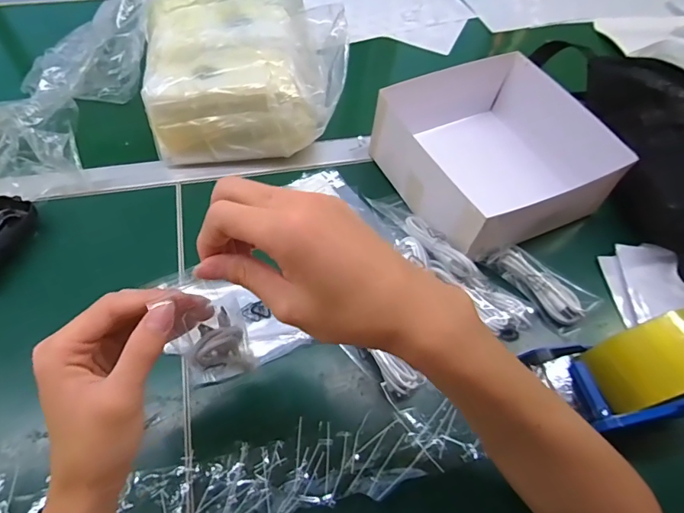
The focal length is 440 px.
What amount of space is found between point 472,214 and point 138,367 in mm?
320

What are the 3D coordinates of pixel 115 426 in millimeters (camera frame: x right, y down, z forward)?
(-119, 89, 223)

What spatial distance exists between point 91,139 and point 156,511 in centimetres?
54.1

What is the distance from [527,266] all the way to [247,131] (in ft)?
1.125

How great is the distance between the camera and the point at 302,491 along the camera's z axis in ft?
1.174

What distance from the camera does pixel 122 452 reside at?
23.0 cm

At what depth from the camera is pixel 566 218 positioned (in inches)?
19.69

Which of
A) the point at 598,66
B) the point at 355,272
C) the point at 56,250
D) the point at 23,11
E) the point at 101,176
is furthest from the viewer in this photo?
the point at 23,11

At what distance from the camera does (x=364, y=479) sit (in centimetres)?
36.3

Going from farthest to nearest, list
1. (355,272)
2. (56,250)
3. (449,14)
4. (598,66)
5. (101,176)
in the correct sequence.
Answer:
1. (449,14)
2. (598,66)
3. (101,176)
4. (56,250)
5. (355,272)

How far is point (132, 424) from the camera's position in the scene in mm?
230

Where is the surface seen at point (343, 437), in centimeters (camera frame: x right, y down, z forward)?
(0.0, 15.7, 37.9)

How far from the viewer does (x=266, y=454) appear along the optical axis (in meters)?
0.371

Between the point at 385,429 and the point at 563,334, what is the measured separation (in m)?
0.211

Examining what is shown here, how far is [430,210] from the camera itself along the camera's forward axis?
1.597 ft

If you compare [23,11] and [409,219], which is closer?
[409,219]

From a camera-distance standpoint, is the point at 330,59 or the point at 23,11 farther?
the point at 23,11

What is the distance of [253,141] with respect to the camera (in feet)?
1.691

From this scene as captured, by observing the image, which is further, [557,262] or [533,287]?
[557,262]

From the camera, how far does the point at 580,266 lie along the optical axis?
519 millimetres

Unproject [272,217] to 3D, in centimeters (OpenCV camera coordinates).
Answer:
(-3.4, -1.9, 21.1)

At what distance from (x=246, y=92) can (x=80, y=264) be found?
264 mm

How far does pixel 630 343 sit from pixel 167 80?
50.2cm
